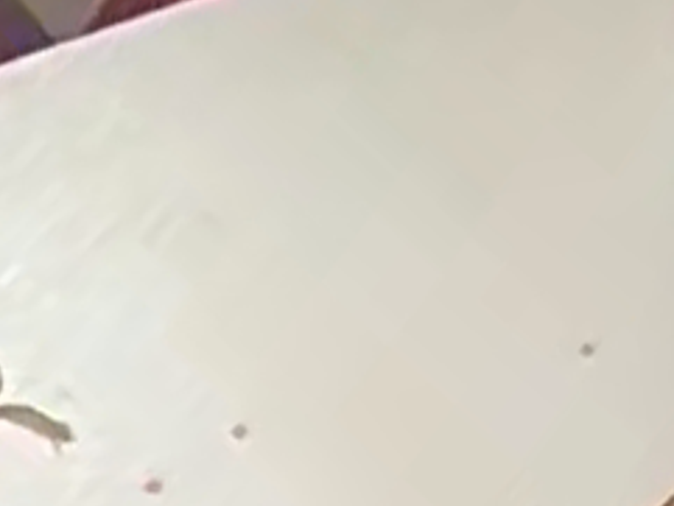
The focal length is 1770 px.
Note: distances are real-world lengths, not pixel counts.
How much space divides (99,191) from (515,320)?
150 millimetres

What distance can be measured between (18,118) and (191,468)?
0.163 m

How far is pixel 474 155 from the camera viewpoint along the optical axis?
2.070 ft

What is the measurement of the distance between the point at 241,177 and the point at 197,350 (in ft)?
0.239

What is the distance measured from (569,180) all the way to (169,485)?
188 mm

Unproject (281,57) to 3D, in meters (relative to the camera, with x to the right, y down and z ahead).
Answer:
(-0.020, -0.071, 0.654)

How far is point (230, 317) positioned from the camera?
22.88 inches

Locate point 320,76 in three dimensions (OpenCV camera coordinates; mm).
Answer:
(-6, -64, 650)

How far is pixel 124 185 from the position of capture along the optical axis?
61.5 centimetres

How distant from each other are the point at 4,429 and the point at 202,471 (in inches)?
2.52

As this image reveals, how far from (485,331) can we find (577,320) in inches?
1.29

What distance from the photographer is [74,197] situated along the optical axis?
2.019 ft

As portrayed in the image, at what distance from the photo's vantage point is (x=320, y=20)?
67.1 cm

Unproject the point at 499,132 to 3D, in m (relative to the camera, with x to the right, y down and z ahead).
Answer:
(0.059, -0.043, 0.640)

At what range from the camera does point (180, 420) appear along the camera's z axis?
1.822ft

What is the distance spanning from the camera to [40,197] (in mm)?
613

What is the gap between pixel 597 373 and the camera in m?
0.581

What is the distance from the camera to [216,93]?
641mm
